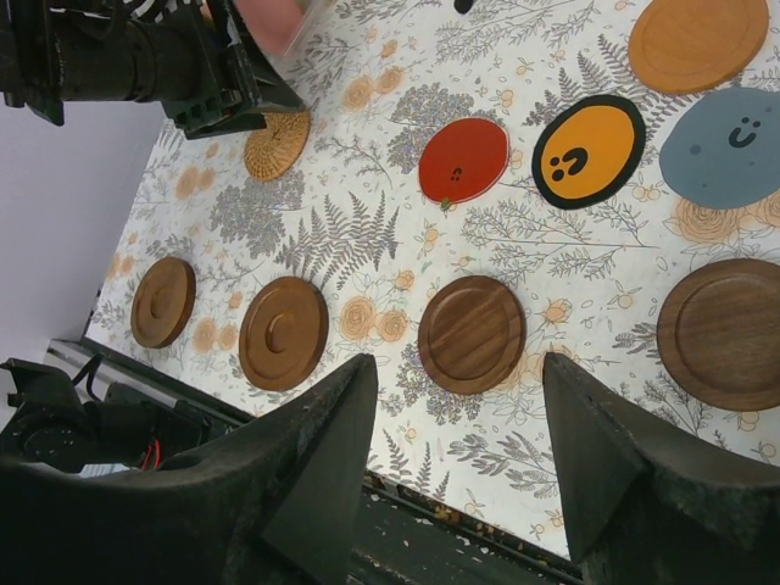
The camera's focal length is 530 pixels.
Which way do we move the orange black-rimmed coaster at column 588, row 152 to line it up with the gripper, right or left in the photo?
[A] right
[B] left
[B]

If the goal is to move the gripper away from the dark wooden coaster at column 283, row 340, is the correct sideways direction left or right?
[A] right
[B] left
[A]

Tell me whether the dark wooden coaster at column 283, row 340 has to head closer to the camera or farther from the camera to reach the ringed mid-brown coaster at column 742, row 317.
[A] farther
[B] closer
[B]

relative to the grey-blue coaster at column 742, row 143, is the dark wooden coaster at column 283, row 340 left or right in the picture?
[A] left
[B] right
[A]

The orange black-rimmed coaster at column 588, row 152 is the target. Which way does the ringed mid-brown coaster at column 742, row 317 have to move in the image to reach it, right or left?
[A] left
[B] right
[A]

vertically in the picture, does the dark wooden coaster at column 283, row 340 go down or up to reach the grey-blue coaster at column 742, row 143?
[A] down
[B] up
[B]

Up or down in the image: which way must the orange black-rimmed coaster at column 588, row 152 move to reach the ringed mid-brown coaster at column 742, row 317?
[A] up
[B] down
[B]

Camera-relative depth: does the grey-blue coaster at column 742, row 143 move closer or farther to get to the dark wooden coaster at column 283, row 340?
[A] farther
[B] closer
[A]

